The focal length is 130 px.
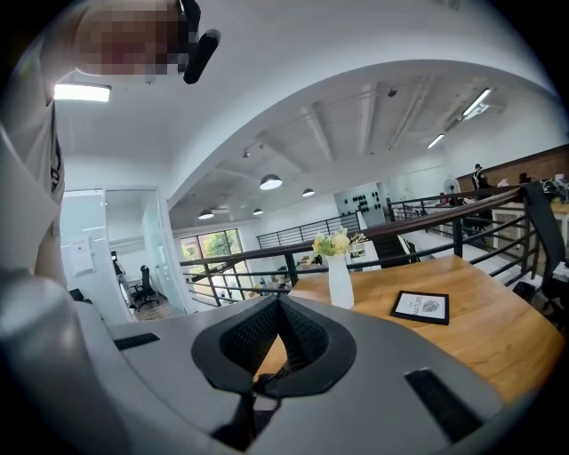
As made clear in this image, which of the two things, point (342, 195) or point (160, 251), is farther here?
point (342, 195)

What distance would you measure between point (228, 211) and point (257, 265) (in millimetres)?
4696

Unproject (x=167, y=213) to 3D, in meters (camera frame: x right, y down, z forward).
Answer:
(-2.138, -0.245, 2.008)

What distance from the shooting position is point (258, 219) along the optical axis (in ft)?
27.127

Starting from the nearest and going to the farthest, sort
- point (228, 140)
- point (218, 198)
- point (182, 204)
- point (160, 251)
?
point (228, 140) < point (160, 251) < point (182, 204) < point (218, 198)

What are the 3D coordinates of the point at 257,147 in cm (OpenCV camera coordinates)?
(-80.0, -237.0, 360.7)

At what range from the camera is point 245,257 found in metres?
1.279

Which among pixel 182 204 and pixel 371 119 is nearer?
pixel 371 119

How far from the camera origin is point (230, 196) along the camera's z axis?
20.156 feet

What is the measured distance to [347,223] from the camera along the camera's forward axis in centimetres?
659.1

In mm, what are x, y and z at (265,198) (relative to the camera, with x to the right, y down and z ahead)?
(-1076, -1608, 7466)

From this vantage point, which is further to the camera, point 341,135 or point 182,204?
point 182,204

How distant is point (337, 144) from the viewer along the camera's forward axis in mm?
4618

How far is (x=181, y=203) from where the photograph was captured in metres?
4.595

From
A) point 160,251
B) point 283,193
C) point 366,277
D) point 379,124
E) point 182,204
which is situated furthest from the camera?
point 283,193

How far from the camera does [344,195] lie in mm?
7407

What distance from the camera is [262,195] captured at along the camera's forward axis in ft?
24.608

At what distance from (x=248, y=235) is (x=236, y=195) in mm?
2919

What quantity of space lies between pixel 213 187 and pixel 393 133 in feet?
25.186

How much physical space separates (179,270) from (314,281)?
2.415m

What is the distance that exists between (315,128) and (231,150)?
3209mm

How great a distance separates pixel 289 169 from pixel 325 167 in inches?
77.44

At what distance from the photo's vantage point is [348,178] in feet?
19.563
